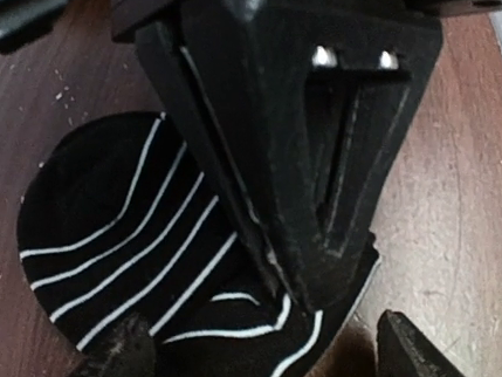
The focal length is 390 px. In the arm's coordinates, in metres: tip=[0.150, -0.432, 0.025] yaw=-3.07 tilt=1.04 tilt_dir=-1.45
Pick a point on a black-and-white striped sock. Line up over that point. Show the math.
Black-and-white striped sock: pixel (111, 227)
Going straight down, the gripper lands at: (264, 332)
Offset right in the picture ≈ -0.052 m
Offset up in the picture ≈ 0.033 m
Picture right, in the arm's axes = (cos(yaw), sin(yaw)) = (cos(-3.07), sin(-3.07)) = (-0.997, -0.072)
Picture up, in the arm's axes = (-sin(yaw), cos(yaw)) = (0.072, -0.997)
Move = offset right × picture right + offset up × picture up = -0.052 × (-0.997, -0.072) + 0.033 × (0.072, -0.997) = (0.054, -0.029) m
New position = tip + move = (0.150, -0.432) + (0.054, -0.029) = (0.204, -0.461) m
Length of the move = √(0.054² + (-0.029)²) = 0.061 m
Already lined up (within 0.02 m)? 0.061 ≥ 0.02, so no
